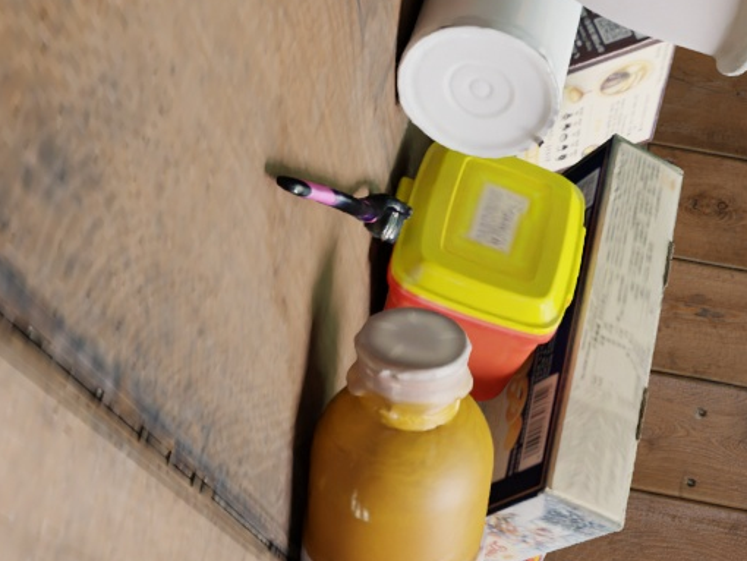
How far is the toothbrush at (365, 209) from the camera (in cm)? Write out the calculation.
Edges: (276, 176), (396, 240)
Actual size parallel to the image plane ≈ 4.4 cm
Apparent size = √((396 − 276)² + (240 − 176)²) = 136 px
Focal length ≈ 1340 px
Depth = focal length × actual size ÷ apparent size = 1340 × 4.4 ÷ 136 = 43.4 cm
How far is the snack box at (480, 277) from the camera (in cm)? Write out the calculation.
Edges: (484, 158), (484, 401)
Actual size parallel to the image plane ≈ 10.4 cm
Apparent size = 401 − 158 = 243 px
Depth = focal length × actual size ÷ apparent size = 1340 × 10.4 ÷ 243 = 57.3 cm
